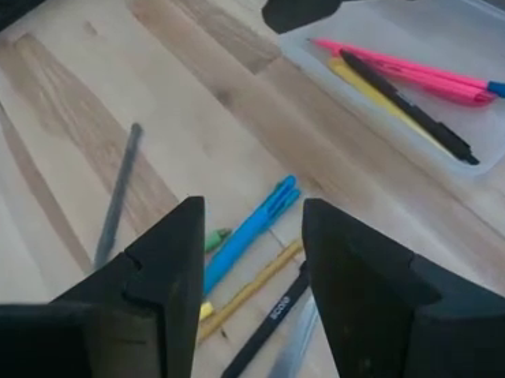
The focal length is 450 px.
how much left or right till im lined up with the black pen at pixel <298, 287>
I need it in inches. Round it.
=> 2 inches to the right
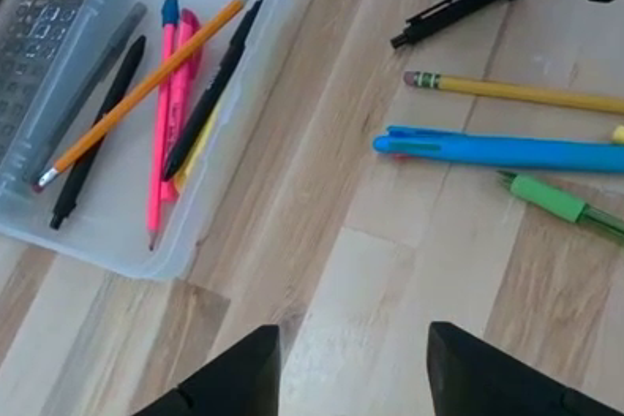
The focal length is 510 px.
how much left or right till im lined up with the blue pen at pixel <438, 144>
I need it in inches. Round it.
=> 2 inches to the right
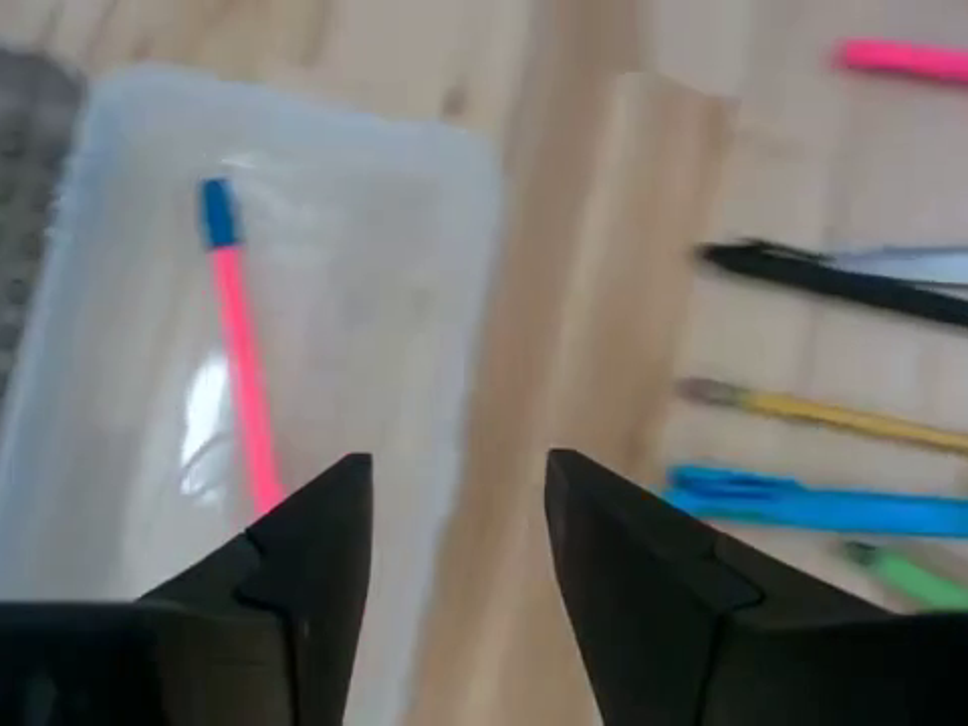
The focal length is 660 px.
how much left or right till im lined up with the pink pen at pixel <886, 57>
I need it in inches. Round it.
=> 7 inches to the right
